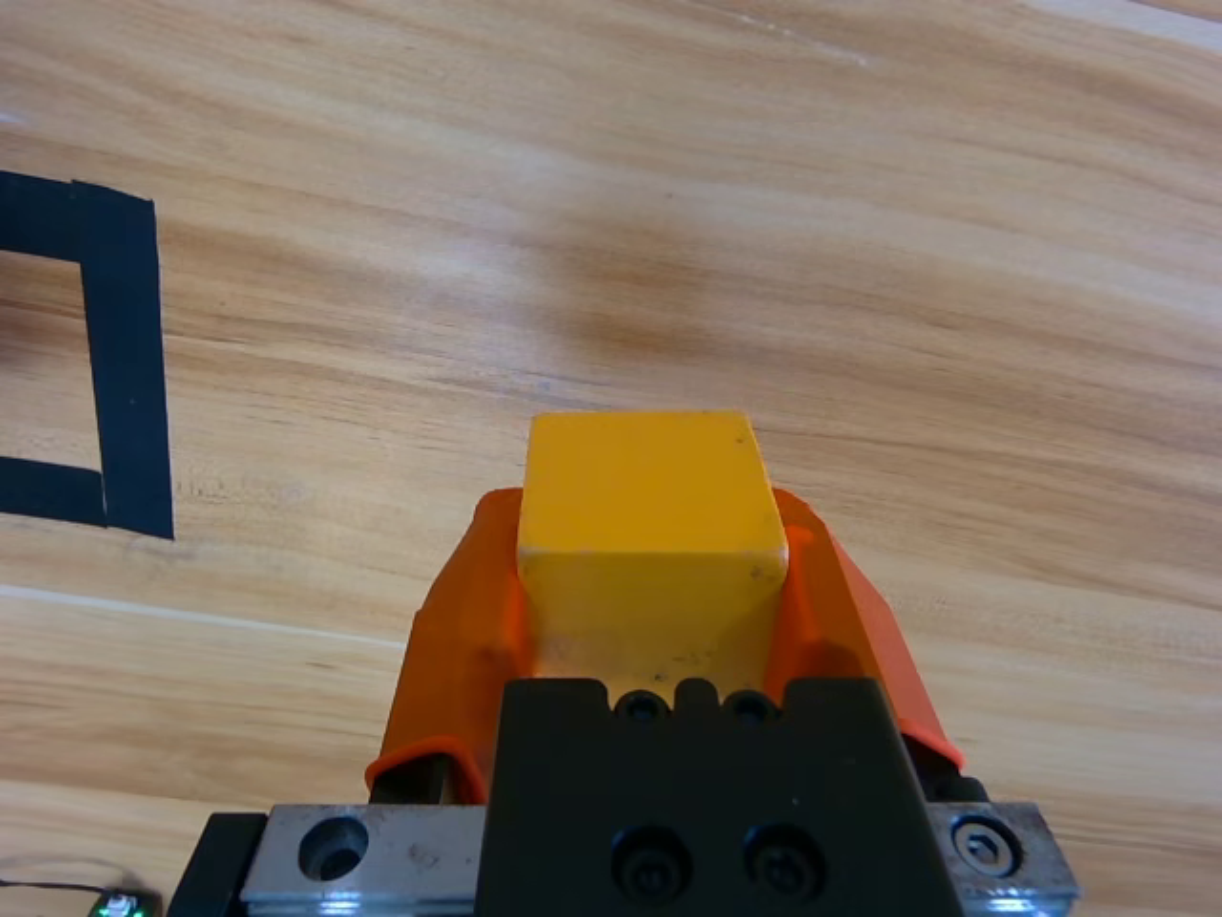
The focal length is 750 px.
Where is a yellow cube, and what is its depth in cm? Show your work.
Pixel: (652, 535)
Opposite edges: (518, 556), (785, 553)
Apparent span = sqrt((785 - 518)^2 + (556 - 553)^2) = 267 px
Actual span ≈ 4.2 cm
Distance from the camera = focal length * actual span / apparent span = 750 * 4.2 / 267 = 11.8 cm
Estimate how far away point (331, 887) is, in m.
0.078
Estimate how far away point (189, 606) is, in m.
0.243
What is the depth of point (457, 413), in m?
0.215
